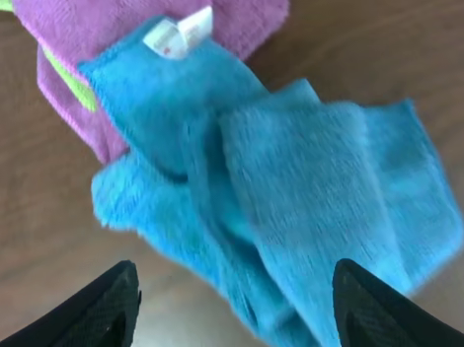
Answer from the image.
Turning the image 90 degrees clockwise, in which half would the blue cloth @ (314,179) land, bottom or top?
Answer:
Bottom
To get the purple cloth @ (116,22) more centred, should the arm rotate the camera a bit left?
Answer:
Yes
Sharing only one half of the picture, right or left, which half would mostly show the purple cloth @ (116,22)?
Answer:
Left
